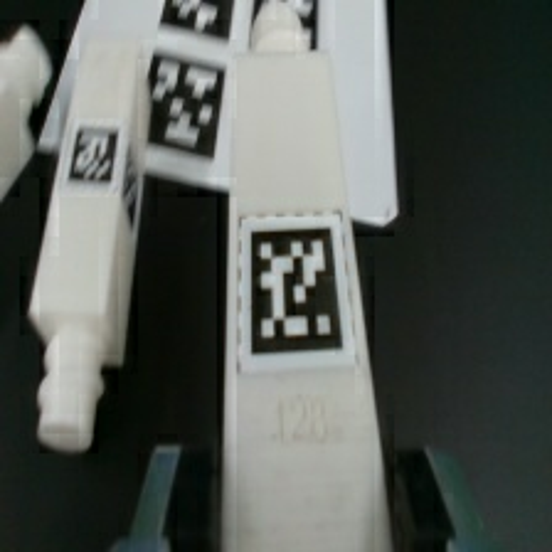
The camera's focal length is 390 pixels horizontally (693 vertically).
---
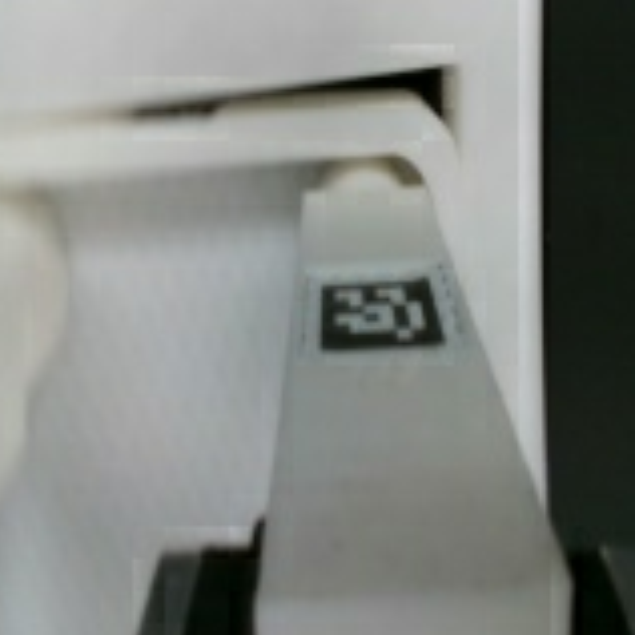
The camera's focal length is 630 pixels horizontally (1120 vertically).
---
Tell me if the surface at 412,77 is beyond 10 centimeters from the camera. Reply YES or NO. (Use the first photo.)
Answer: YES
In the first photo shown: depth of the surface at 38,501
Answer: The range from the camera to the surface at 38,501 is 16.7 centimeters.
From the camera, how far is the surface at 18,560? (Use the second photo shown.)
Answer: The depth of the surface at 18,560 is 21.1 centimeters.
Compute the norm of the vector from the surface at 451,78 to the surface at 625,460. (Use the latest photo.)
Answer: The distance from the surface at 451,78 to the surface at 625,460 is 10.2 centimeters.
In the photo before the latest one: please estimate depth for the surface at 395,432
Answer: The z-distance from the camera to the surface at 395,432 is 19.1 centimeters.
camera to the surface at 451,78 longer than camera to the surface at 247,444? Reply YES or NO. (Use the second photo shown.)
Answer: NO
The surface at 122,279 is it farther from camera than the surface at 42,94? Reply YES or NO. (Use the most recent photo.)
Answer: YES
